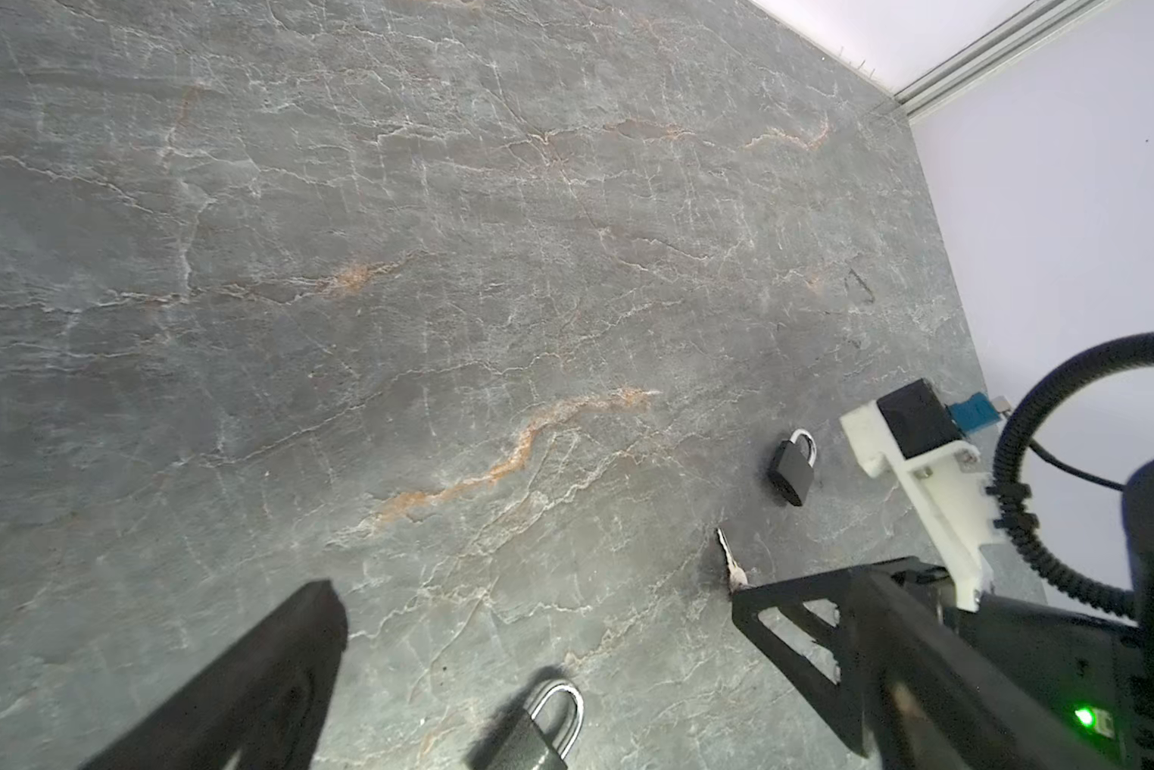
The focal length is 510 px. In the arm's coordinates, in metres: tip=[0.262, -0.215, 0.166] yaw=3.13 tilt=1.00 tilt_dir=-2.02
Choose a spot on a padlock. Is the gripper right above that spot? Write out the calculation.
Padlock: at (532, 736)
Where the gripper would land: (376, 582)
Offset right in the picture ≈ 0.069 m
Offset up in the picture ≈ -0.057 m
Picture right, in the arm's axes = (cos(yaw), sin(yaw)) = (cos(3.13), sin(3.13)) = (-1.000, 0.012)
Picture up, in the arm's axes = (-sin(yaw), cos(yaw)) = (-0.012, -1.000)
Move = offset right * picture right + offset up * picture up = 0.069 * (-1.000, 0.012) + (-0.057) * (-0.012, -1.000) = (-0.068, 0.058) m
New position = tip + move = (0.262, -0.215) + (-0.068, 0.058) = (0.194, -0.157) m
Distance to move = sqrt((-0.068)^2 + 0.058^2) = 0.089 m
Lined up (within 0.02 m)? 0.089 >= 0.02, so no
